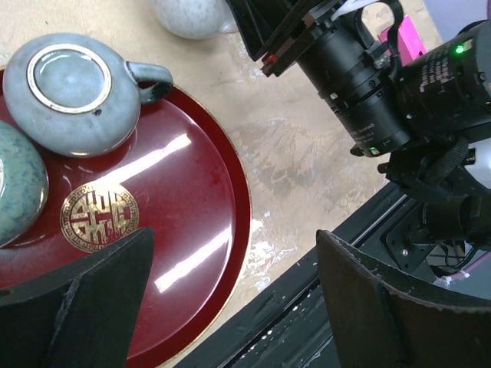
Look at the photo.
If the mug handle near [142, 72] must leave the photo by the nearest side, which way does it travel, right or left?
left
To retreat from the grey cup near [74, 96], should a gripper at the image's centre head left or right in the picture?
right
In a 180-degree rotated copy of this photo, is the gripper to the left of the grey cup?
yes
